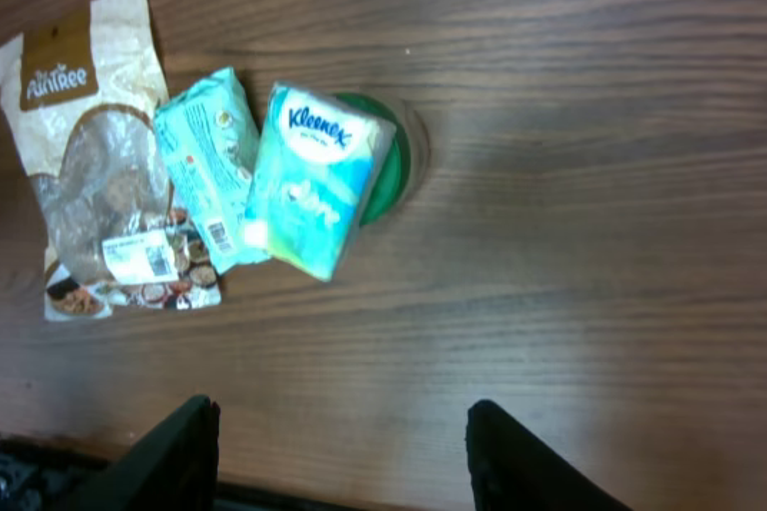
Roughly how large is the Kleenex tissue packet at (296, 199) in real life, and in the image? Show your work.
Physical size ≈ 7.3 cm
Edges: (273, 254), (338, 101)
Size in pixels = sqrt((338 - 273)^2 + (254 - 101)^2) = 166 px
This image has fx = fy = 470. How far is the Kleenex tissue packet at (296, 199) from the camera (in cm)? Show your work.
Distance = focal length * physical size / size in pixels = 470 * 7.3 / 166 = 20.7 cm
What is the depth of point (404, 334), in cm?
32.9
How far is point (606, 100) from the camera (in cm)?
25.2
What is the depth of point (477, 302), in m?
0.31
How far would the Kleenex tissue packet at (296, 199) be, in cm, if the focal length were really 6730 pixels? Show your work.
Distance = focal length * physical size / size in pixels = 6730 * 7.3 / 166 = 296.0 cm
